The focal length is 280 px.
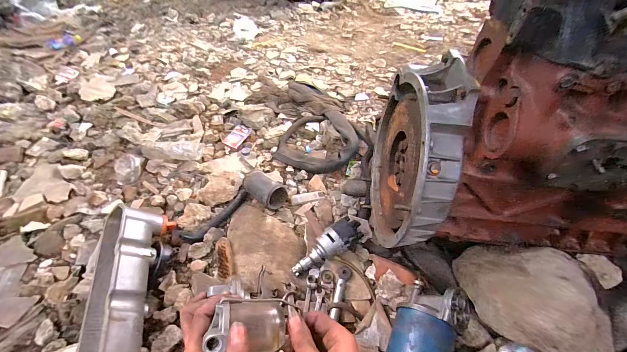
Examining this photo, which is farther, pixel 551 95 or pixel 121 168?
pixel 121 168

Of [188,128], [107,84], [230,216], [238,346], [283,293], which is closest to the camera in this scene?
[238,346]

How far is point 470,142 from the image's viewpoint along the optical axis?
1.511 ft

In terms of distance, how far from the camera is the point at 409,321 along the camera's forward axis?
0.52m

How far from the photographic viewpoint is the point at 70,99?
1204 millimetres

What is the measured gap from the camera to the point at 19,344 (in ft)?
1.93

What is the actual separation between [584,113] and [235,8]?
2181 mm

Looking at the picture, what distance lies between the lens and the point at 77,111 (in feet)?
3.72

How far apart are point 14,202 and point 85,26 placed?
1700 millimetres

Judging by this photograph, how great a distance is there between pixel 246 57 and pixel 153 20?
94.9 centimetres

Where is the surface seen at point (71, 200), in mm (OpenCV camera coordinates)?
(-708, 71, 832)

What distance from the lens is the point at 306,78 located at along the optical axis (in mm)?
1318

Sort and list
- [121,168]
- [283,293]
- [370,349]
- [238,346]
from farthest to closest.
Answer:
[121,168], [283,293], [370,349], [238,346]

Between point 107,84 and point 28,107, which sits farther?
point 107,84

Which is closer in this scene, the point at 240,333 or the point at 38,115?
the point at 240,333

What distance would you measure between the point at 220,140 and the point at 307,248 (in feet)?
1.79

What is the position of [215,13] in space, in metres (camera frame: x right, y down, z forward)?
(-0.682, -1.130, 1.982)

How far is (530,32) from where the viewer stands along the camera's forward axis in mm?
361

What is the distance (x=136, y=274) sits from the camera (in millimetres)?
576

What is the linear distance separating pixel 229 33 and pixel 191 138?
1018 millimetres

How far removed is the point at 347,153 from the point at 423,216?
18.87 inches

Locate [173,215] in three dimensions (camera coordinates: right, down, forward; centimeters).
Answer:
(-39.9, 11.3, 80.9)

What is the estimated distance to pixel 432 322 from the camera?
0.50m
